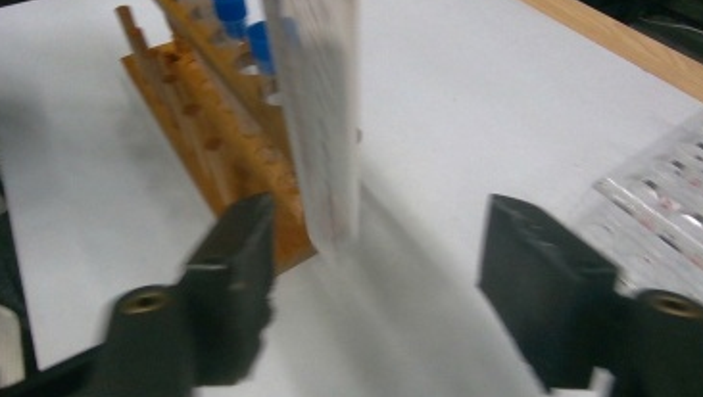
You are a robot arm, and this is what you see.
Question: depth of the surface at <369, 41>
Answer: It's 40.0 centimetres away.

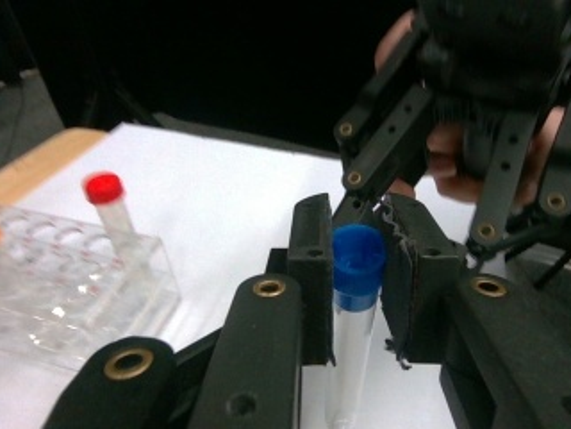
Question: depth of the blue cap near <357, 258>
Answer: It's 8.7 centimetres away.

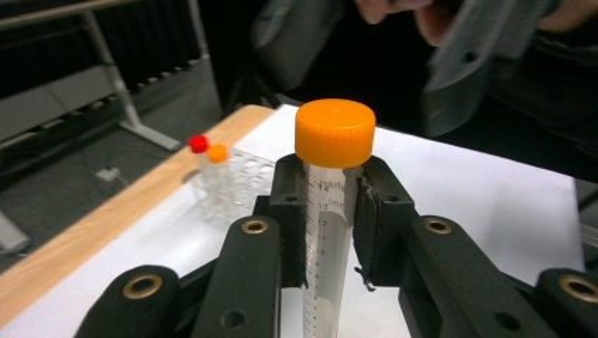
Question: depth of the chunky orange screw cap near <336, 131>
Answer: It's 7.0 centimetres away.

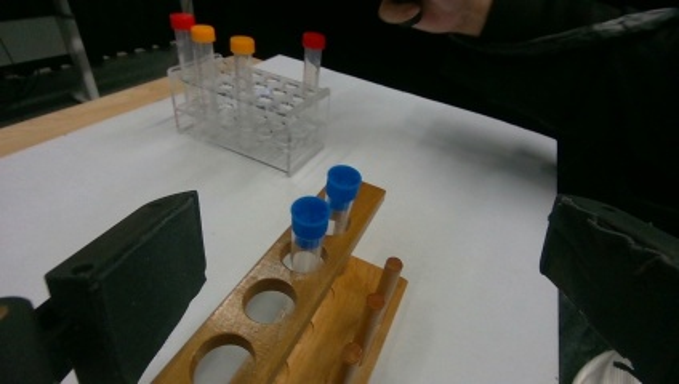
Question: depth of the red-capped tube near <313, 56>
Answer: It's 34.2 centimetres away.

